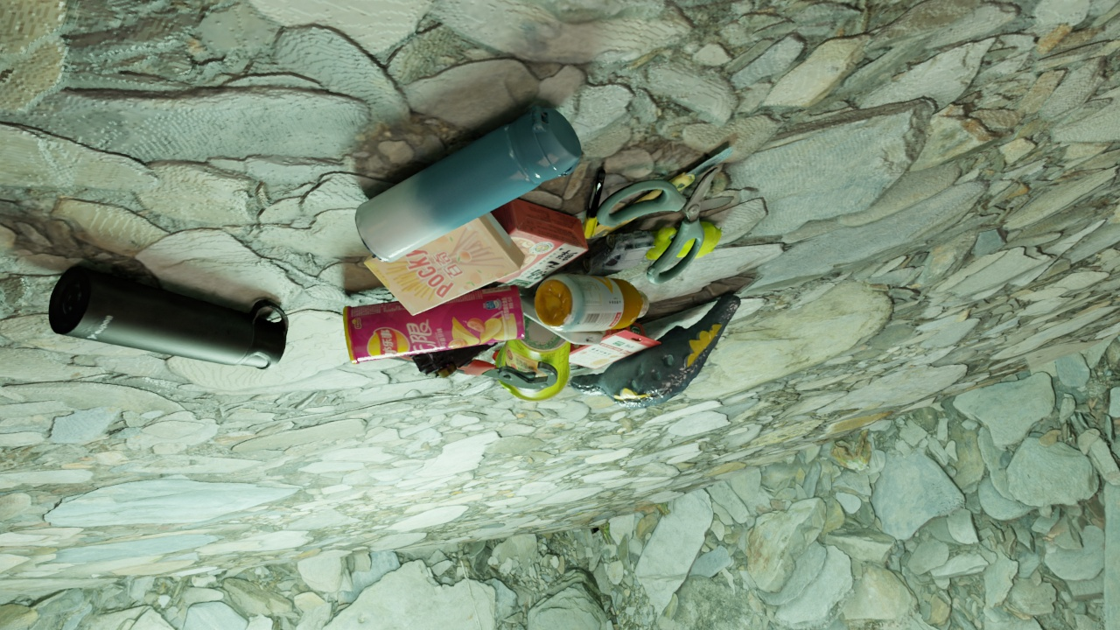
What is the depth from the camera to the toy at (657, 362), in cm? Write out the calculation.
Edge pixels: (574, 389), (739, 298)
Actual size parallel to the image plane: about 30.5 cm
Size in the image = sqrt((739 - 574)^2 + (389 - 298)^2) = 188 px
Focal length: about 800 px
Distance from the camera = focal length * actual size / size in the image = 800 * 30.5 / 188 = 129.8 cm
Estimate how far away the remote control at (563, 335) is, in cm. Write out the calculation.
Edge pixels: (521, 303), (600, 341)
Actual size parallel to the image plane: about 11.3 cm
Size in the image = sqrt((600 - 521)^2 + (341 - 303)^2) = 88 px
Distance from the camera = focal length * actual size / size in the image = 800 * 11.3 / 88 = 102.7 cm
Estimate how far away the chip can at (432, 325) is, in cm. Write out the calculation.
Edge pixels: (345, 335), (523, 313)
Actual size parallel to the image plane: about 21.7 cm
Size in the image = sqrt((523 - 345)^2 + (335 - 313)^2) = 179 px
Distance from the camera = focal length * actual size / size in the image = 800 * 21.7 / 179 = 97.0 cm
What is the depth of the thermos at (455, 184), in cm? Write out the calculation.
Edge pixels: (364, 244), (572, 127)
Actual size parallel to the image plane: about 21.9 cm
Size in the image = sqrt((572 - 364)^2 + (244 - 127)^2) = 239 px
Distance from the camera = focal length * actual size / size in the image = 800 * 21.9 / 239 = 73.3 cm
